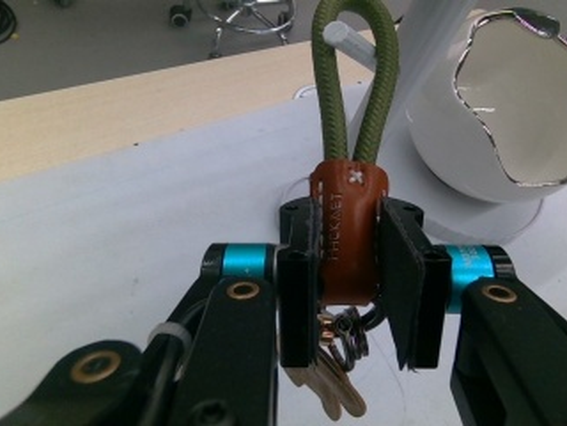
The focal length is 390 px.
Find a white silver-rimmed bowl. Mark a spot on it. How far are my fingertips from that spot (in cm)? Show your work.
Where the fingertips would meet: pixel (343, 238), depth ≈ 11.4 cm
White silver-rimmed bowl: pixel (509, 116), depth ≈ 30.8 cm
Ahead = object depth - fingertip depth = 30.8 - 11.4 = 19.4 cm
Right of the fingertips ≈ 15.1 cm
Down from the fingertips ≈ -8.5 cm
Distance = √(ahead² + right² + down²) = √(19.4² + 15.1² + (-8.5)²) = 26.0 cm
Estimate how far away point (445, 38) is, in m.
0.137
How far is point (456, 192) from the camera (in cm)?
29.9
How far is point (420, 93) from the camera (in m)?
0.253
